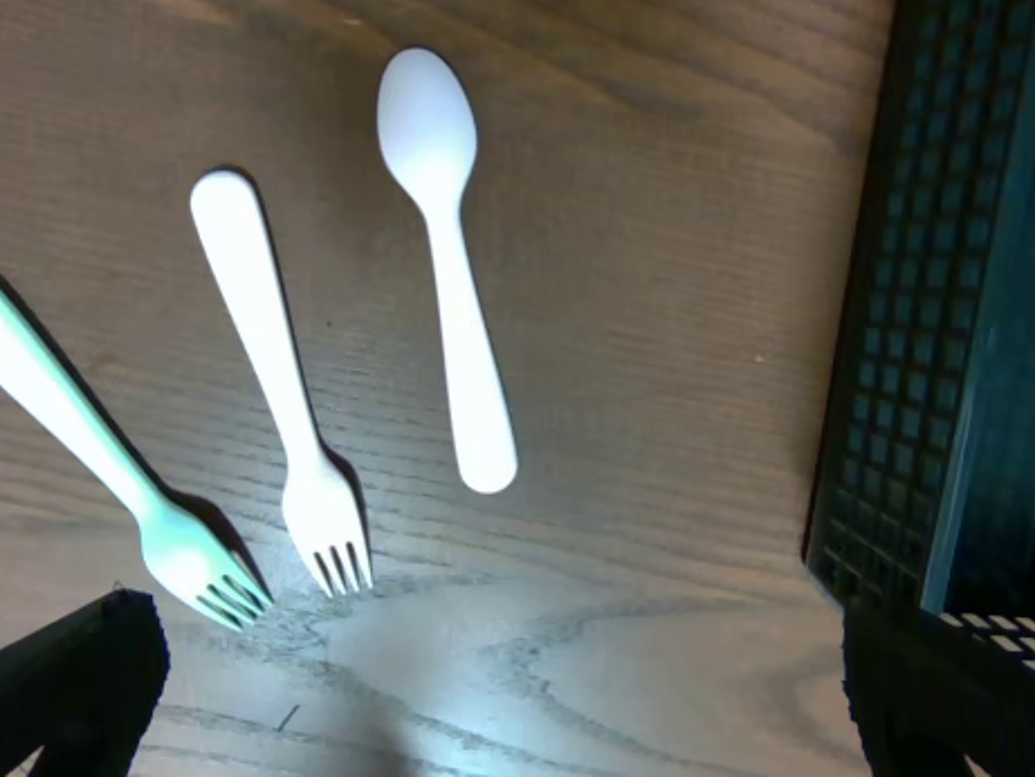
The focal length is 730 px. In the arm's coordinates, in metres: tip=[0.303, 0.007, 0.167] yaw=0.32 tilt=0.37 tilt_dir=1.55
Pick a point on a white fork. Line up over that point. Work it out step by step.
White fork: at (319, 499)
Going straight down, the gripper lands at: (429, 412)
Offset right in the picture: about -0.040 m
Offset up in the picture: about -0.031 m
Picture right, in the arm's axes = (cos(yaw), sin(yaw)) = (cos(0.32), sin(0.32)) = (0.949, 0.315)
Picture up, in the arm's axes = (-sin(yaw), cos(yaw)) = (-0.315, 0.949)
Move = offset right * picture right + offset up * picture up = -0.040 * (0.949, 0.315) + (-0.031) * (-0.315, 0.949) = (-0.028, -0.042) m
Target = tip + move = (0.303, 0.007) + (-0.028, -0.042) = (0.275, -0.035) m
Distance to move = sqrt((-0.028)^2 + (-0.042)^2) = 0.050 m
Lined up before moving (within 0.02 m)? 0.050 >= 0.02, so no
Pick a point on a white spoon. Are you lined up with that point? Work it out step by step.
White spoon: at (425, 113)
Going straight down, the gripper lands at: (429, 412)
Offset right in the picture: about -0.001 m
Offset up in the picture: about 0.107 m
Picture right, in the arm's axes = (cos(yaw), sin(yaw)) = (cos(0.32), sin(0.32)) = (0.949, 0.315)
Picture up, in the arm's axes = (-sin(yaw), cos(yaw)) = (-0.315, 0.949)
Move = offset right * picture right + offset up * picture up = -0.001 * (0.949, 0.315) + 0.107 * (-0.315, 0.949) = (-0.035, 0.101) m
Target = tip + move = (0.303, 0.007) + (-0.035, 0.101) = (0.268, 0.108) m
Distance to move = sqrt((-0.035)^2 + 0.101^2) = 0.107 m
Lined up (within 0.02 m)? 0.107 >= 0.02, so no
